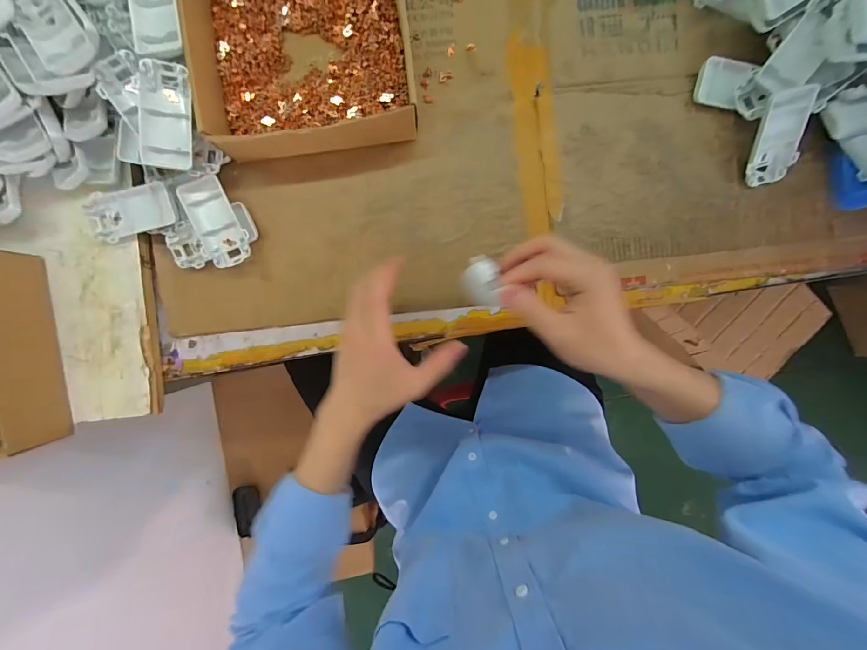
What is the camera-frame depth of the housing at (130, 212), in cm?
41.2
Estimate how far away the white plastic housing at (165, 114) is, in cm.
37.1
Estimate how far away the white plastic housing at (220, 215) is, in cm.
41.8
